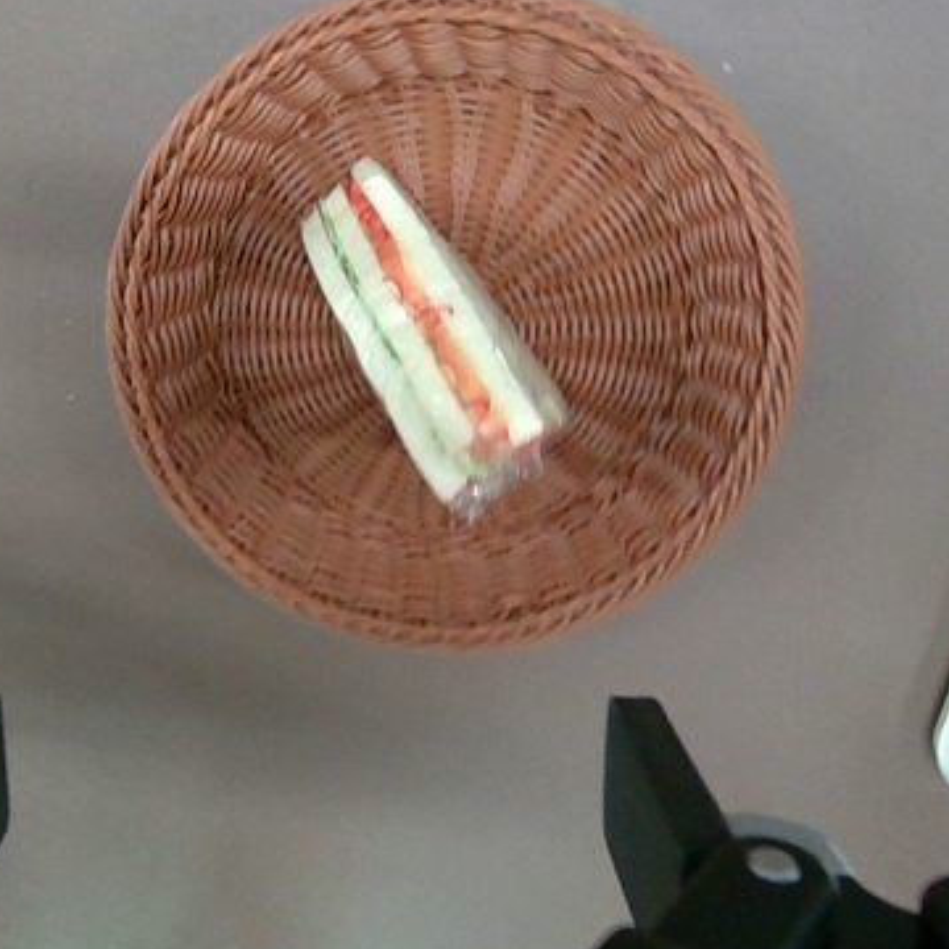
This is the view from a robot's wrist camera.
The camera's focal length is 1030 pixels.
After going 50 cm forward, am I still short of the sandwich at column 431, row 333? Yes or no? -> No
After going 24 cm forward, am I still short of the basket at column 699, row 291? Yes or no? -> Yes
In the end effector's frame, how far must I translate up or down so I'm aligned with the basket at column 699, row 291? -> It's 4.3 cm up in the gripper's frame.
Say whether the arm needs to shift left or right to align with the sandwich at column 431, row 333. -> My answer: right.
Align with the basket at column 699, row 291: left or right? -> right
